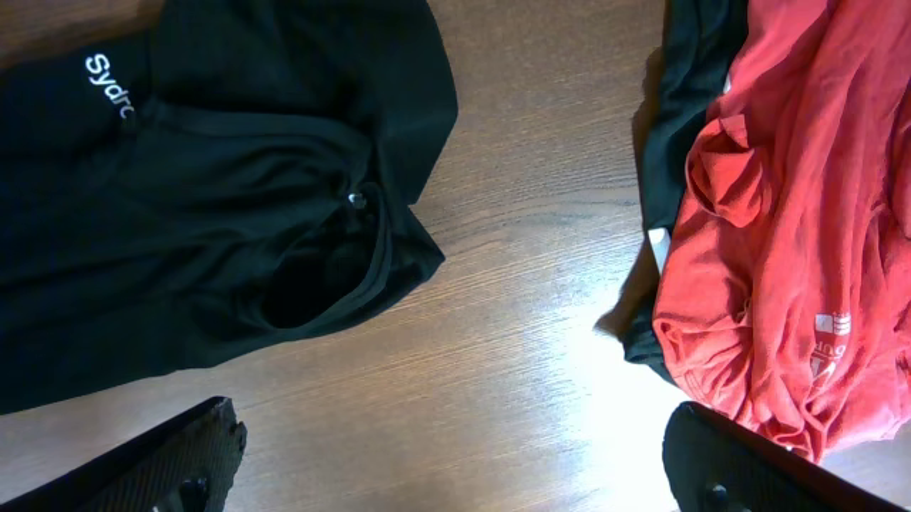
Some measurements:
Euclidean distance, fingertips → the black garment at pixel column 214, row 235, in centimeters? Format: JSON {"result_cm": 25.2}
